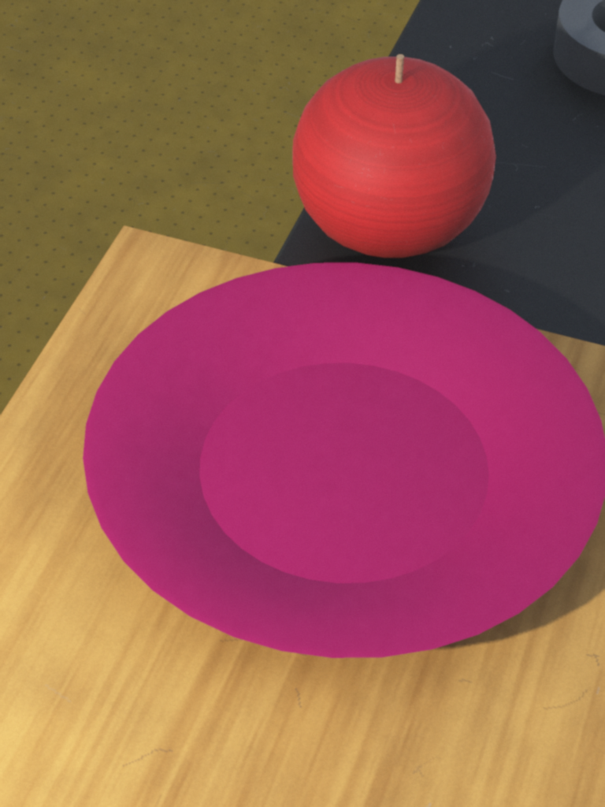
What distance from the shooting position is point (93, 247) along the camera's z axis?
5.206 feet

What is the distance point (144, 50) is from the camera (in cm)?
180.8

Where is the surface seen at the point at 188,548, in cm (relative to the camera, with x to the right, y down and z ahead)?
(-3.4, 4.4, 49.5)

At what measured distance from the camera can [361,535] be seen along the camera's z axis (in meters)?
0.508

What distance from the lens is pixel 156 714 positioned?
46.9 centimetres

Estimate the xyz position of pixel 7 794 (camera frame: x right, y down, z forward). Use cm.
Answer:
(-8.1, 10.7, 45.0)

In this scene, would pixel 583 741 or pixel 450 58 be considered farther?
pixel 450 58

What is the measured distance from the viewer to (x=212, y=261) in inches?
23.58

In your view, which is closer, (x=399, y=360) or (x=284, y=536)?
(x=284, y=536)

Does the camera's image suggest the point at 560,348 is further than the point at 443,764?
Yes

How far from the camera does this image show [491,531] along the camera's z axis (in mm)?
506

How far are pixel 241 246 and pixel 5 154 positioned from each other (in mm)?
282

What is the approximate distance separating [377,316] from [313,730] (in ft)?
0.521

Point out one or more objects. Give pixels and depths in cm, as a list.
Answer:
- plate (345, 460): 52.9 cm

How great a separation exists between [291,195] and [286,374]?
1.107m

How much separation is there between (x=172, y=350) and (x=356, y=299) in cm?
6.7

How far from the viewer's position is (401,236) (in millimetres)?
569

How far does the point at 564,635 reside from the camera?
1.604ft
